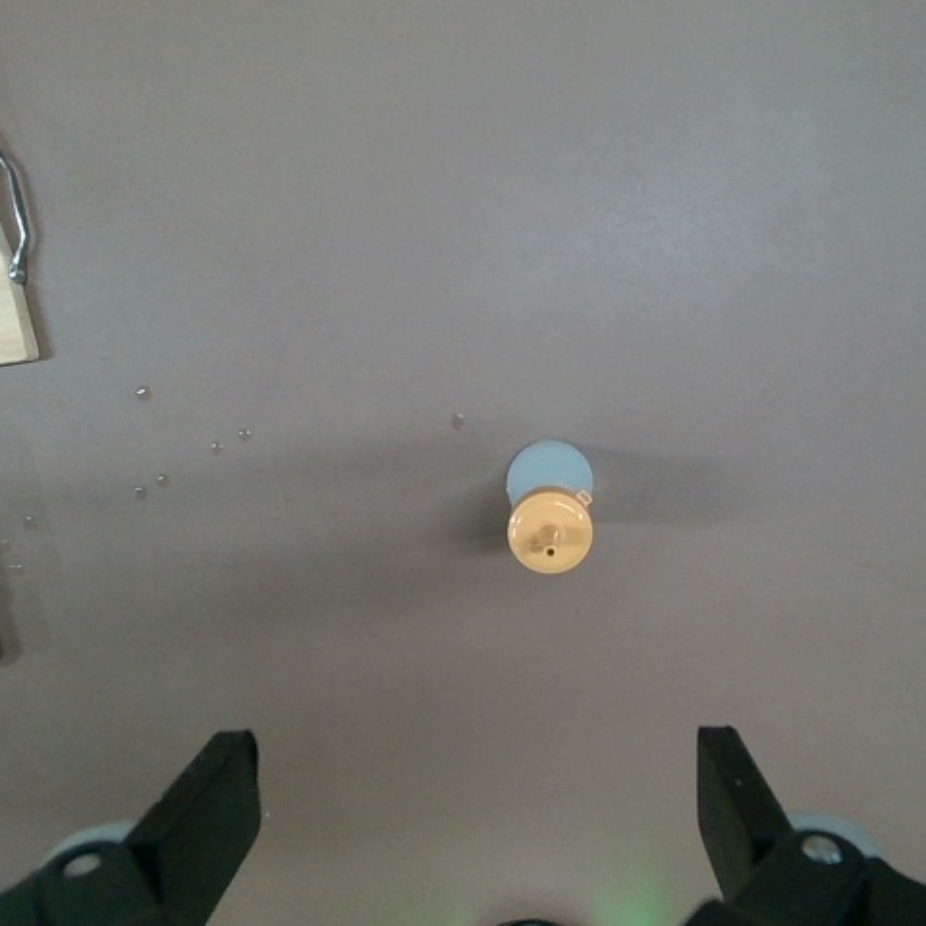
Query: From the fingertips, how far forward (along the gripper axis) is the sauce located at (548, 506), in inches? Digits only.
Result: 11.4
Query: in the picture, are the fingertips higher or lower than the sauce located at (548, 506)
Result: lower
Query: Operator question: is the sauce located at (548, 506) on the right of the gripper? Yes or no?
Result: yes
